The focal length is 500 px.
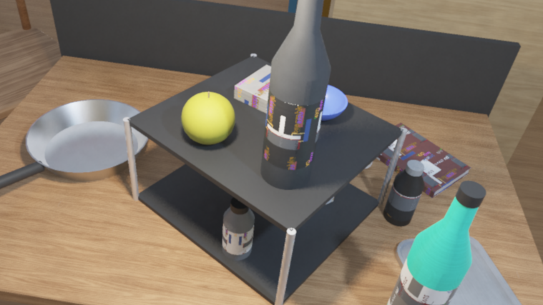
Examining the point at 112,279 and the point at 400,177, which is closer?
the point at 112,279

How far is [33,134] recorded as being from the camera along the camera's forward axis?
99.6cm

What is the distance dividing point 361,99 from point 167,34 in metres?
0.517

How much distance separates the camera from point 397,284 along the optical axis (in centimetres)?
72.0

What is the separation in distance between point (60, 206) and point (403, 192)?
24.51 inches

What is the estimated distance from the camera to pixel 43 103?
113.8cm

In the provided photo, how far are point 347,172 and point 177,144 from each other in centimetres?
26.9

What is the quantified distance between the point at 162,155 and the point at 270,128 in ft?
1.421

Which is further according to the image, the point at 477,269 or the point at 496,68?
the point at 496,68

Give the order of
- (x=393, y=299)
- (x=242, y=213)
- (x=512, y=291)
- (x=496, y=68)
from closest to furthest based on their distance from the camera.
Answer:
(x=393, y=299), (x=242, y=213), (x=512, y=291), (x=496, y=68)

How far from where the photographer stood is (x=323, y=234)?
0.898 meters

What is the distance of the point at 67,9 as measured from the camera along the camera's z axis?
123.0 centimetres

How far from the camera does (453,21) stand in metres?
1.713

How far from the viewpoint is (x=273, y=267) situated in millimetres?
833

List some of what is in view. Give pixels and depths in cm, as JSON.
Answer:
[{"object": "bottle", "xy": [237, 231], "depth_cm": 78.9}, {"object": "book", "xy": [433, 158], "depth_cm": 108.3}, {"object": "pan", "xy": [69, 146], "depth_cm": 102.6}]

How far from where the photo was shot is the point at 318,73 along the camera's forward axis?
60.8cm

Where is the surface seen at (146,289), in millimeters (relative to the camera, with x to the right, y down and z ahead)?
(-200, 219, 789)

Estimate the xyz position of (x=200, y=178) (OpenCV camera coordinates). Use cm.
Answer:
(-14.0, 5.2, 98.0)
